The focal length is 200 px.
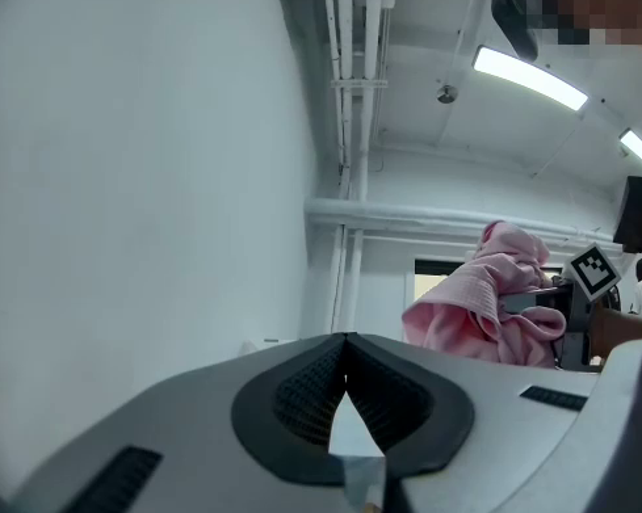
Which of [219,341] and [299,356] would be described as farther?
[219,341]

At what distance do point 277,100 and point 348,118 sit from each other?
2.808 feet

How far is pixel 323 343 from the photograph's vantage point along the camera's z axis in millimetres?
97

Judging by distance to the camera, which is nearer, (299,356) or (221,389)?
(221,389)

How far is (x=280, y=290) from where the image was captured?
135.0cm

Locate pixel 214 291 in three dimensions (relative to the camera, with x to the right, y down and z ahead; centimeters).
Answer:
(-38.8, 13.3, 69.2)

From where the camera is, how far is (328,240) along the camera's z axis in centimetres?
199.0

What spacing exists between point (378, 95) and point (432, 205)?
127.6 cm

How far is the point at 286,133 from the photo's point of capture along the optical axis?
1.059 m

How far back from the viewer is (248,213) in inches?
33.43

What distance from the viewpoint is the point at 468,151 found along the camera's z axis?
6.416ft

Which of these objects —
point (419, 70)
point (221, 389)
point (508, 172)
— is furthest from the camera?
point (508, 172)

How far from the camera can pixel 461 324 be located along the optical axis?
179 mm

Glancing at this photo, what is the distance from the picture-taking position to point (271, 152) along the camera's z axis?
3.055 ft

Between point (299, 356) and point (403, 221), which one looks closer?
point (299, 356)

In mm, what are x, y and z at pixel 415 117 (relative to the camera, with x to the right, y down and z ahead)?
(1056, -1586, 1772)

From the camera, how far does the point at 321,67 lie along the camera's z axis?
4.406ft

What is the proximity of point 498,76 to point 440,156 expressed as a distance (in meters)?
1.126

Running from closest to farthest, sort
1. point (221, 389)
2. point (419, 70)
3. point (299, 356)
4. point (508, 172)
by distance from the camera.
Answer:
point (221, 389) → point (299, 356) → point (419, 70) → point (508, 172)

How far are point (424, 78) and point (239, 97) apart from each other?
188.7 centimetres

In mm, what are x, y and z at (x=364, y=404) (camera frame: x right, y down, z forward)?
(20, 77, 89)

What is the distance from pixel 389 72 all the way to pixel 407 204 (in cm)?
136.7

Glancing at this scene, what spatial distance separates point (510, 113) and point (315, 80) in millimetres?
2164
